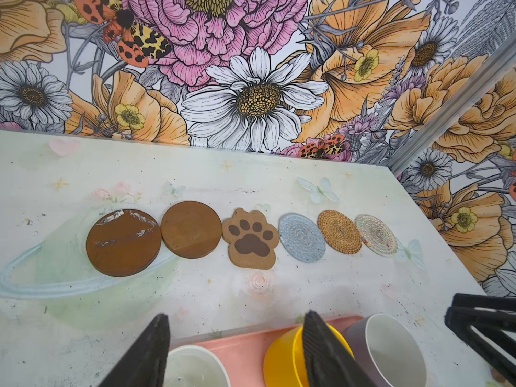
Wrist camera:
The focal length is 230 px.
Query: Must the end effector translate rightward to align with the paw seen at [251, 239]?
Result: yes
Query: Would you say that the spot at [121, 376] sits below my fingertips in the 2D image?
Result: yes
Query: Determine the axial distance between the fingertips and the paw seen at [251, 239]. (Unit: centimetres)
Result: 30.2 cm
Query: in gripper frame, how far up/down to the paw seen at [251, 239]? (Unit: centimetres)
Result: down: 18.2 cm
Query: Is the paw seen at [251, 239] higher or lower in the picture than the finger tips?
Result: higher
